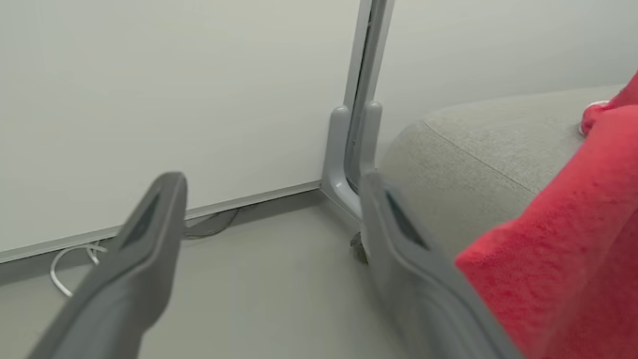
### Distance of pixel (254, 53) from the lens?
71.1 cm

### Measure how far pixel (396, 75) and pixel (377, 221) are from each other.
84.6 cm

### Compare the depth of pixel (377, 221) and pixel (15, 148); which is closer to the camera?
pixel (377, 221)

